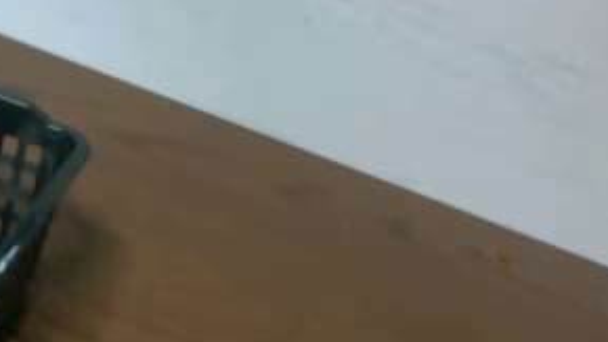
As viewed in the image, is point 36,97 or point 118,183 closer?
point 118,183

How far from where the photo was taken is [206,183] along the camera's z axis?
506mm

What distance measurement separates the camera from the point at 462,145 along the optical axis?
60.3cm

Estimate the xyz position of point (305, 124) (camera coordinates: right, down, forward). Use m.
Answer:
(-0.001, -0.040, 0.604)

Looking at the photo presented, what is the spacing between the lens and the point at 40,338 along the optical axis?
31.6 cm

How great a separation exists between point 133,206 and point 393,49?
0.833 ft

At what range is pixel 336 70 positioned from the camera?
0.580 meters

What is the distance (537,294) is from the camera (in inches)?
21.76

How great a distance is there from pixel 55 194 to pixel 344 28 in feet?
1.118

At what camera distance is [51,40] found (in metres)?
0.592

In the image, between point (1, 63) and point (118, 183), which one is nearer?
point (118, 183)

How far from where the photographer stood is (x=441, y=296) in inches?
19.38

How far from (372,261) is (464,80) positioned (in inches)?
7.01

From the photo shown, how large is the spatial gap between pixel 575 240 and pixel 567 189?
0.055m

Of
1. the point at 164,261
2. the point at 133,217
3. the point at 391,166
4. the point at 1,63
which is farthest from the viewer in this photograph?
the point at 391,166

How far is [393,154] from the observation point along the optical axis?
611 mm

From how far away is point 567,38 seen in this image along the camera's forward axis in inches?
22.07

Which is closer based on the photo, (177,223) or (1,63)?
(177,223)

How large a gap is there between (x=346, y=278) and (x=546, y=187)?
0.800 ft

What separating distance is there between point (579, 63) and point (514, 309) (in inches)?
8.06

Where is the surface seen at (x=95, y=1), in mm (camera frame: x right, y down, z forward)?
(-178, -144, 574)

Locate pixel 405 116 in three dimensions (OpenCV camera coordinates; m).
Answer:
(0.085, -0.045, 0.594)

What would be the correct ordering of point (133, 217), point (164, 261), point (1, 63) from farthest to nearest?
1. point (1, 63)
2. point (133, 217)
3. point (164, 261)
